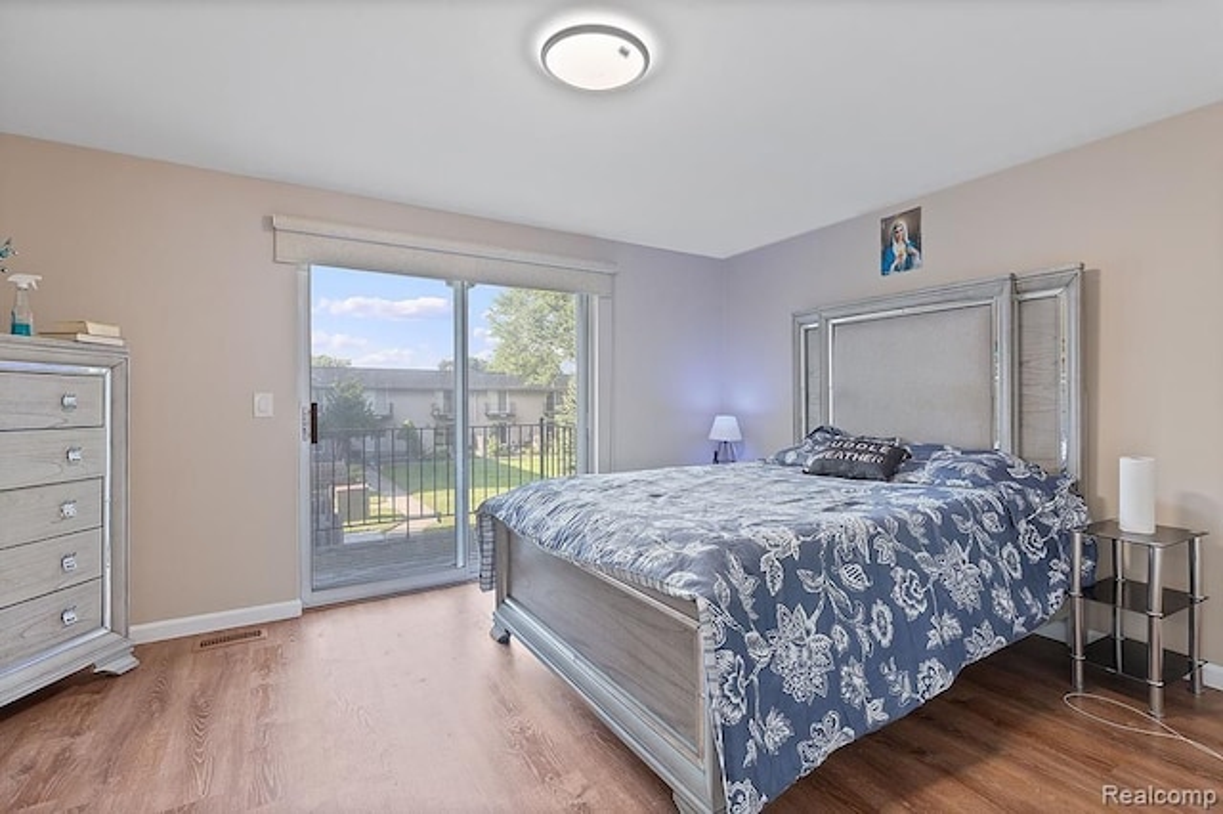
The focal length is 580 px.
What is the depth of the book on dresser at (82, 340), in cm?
242.6
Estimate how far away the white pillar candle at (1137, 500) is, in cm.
228.9
